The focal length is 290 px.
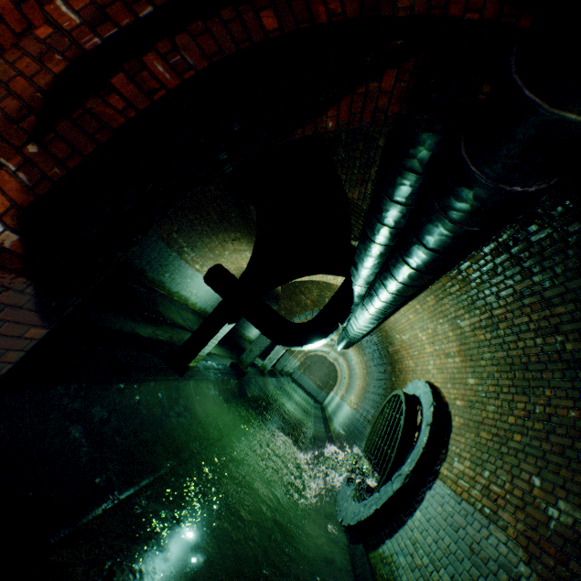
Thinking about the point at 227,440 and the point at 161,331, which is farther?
the point at 161,331

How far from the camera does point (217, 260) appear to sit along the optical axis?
1417 cm

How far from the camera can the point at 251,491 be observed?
5.28 metres

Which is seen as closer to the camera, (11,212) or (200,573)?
(11,212)

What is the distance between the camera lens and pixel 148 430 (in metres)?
4.14

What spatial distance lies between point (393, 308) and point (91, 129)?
4643 mm

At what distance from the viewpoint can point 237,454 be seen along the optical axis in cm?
620

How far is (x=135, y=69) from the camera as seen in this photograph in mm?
1486

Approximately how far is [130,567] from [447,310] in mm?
5363

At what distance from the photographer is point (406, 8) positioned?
148 cm

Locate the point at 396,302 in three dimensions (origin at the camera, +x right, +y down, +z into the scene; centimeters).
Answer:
(163, 18, 449)

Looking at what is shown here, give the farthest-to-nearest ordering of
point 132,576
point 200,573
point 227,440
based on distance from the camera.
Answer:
point 227,440 > point 200,573 > point 132,576

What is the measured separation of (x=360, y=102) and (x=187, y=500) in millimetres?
4770

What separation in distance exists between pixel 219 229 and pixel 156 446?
9.07 meters

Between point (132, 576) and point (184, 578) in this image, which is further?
point (184, 578)

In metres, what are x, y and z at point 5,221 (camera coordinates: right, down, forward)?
(-1.30, -0.31, 1.34)

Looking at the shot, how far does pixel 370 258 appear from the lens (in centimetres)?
465

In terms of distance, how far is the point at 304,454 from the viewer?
9.76 metres

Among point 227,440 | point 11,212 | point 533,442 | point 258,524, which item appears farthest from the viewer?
point 227,440

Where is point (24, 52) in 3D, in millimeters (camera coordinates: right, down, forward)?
(-1284, -1147, 1416)

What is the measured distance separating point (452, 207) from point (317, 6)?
1514 mm

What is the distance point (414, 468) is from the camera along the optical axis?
15.8 ft

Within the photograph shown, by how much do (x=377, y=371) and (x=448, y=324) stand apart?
7.24 meters
